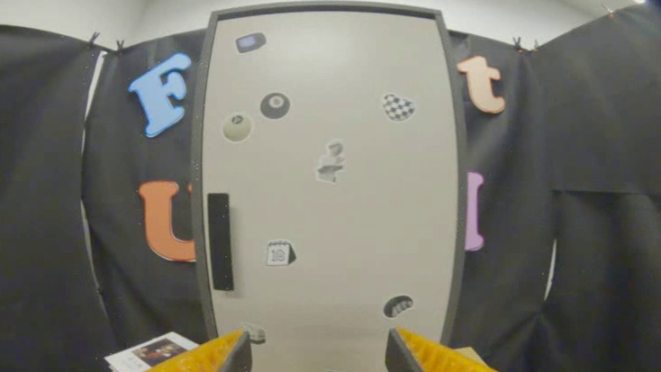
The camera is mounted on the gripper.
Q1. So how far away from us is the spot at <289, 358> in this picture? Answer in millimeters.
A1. 388 mm.

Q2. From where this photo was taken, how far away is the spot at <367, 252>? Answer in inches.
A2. 15.7 in.

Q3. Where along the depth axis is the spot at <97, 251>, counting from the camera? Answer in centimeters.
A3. 82.7 cm.

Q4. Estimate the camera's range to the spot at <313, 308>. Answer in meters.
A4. 0.395 m.

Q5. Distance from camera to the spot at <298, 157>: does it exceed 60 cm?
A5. No.

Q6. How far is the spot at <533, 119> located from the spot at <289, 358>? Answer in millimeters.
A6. 1190 mm.

